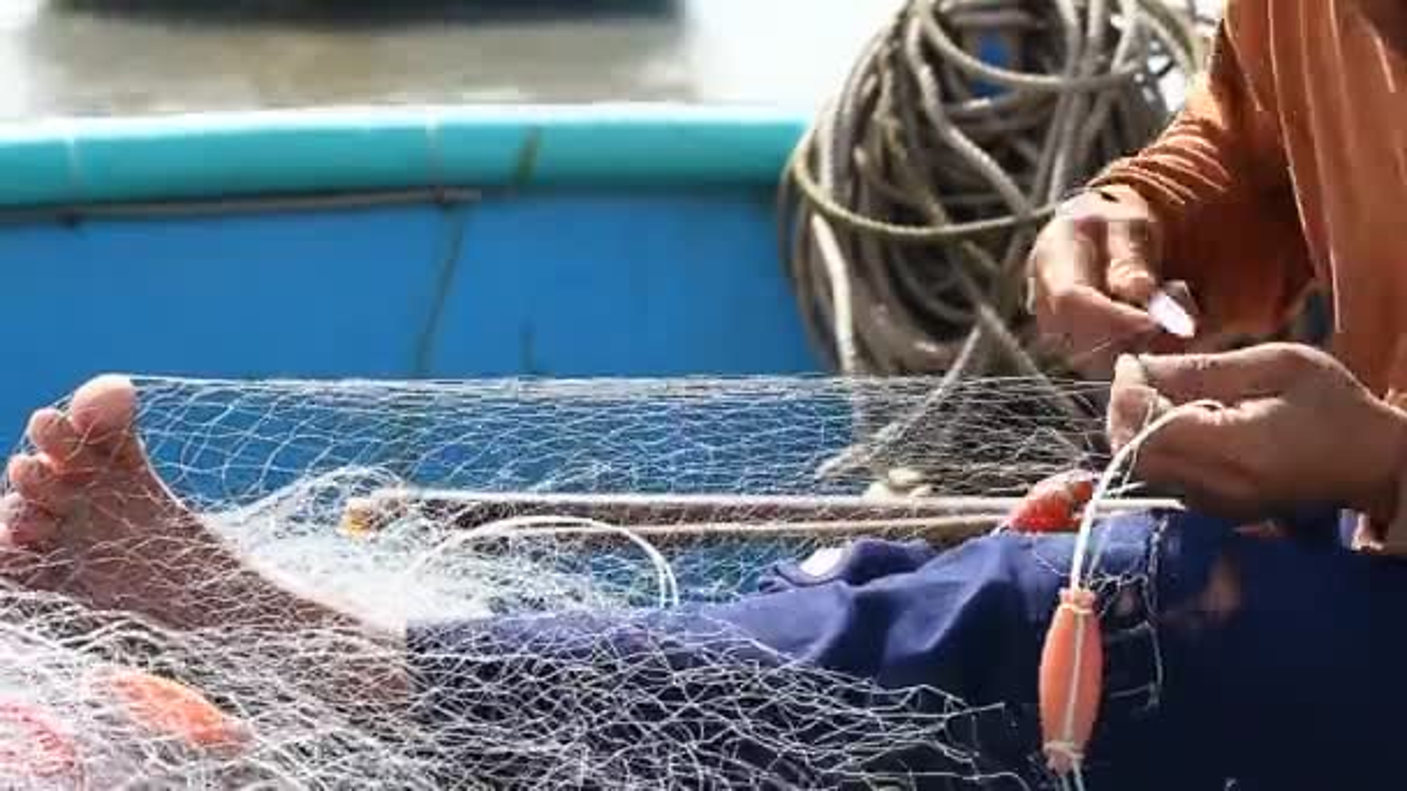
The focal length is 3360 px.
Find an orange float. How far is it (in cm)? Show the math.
Pixel: (1070, 681)
Endpoints: (1063, 773), (1079, 588)
Apparent size = √((1079 - 1063)² + (773 - 588)²) = 186 px
Real size ≈ 11.0 cm
Distance = focal length · real size / apparent size = 3360 · 11.0 / 186 = 198.7 cm
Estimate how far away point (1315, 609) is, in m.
2.103
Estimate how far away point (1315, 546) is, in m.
2.135
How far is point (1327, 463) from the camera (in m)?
2.058
